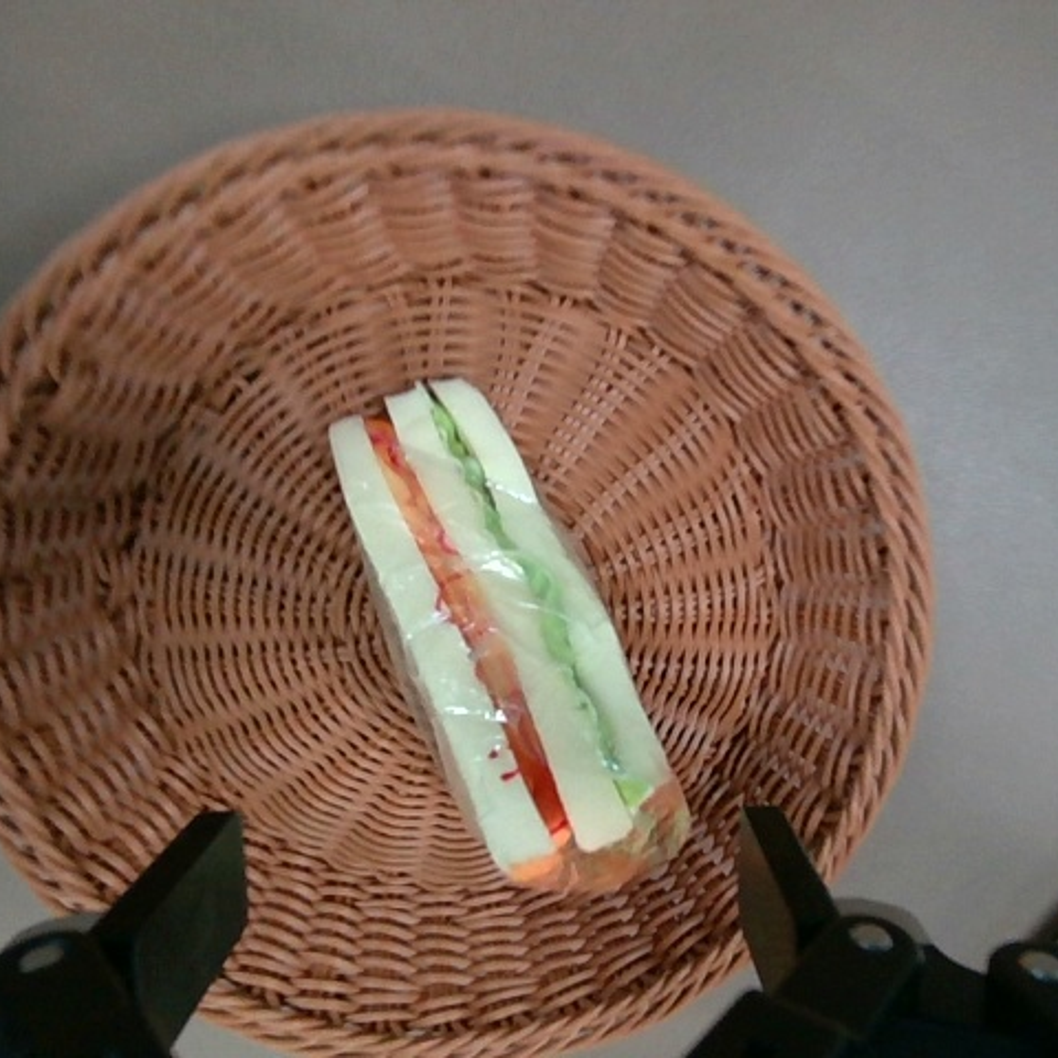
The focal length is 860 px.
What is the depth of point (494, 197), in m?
0.232
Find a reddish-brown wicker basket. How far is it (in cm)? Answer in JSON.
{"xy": [148, 618], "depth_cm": 28.5}
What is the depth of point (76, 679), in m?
0.268
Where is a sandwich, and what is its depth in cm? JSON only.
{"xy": [501, 633], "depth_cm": 20.2}
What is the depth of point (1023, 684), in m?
0.328
